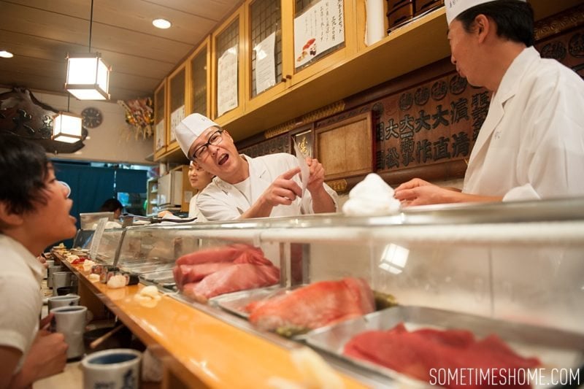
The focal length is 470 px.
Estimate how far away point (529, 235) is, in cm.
64.6
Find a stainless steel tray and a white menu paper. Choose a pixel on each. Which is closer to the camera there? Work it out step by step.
Stainless steel tray: pixel (244, 298), depth ≈ 105.7 cm
White menu paper: pixel (227, 81), depth ≈ 305.3 cm
Compare the depths: 105.7 < 305.3
Closer: stainless steel tray
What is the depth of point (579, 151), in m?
1.056
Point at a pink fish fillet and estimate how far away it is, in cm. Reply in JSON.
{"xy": [314, 304], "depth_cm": 88.1}
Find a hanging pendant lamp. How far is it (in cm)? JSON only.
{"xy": [66, 126], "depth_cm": 378.7}
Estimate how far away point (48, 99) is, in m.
4.713
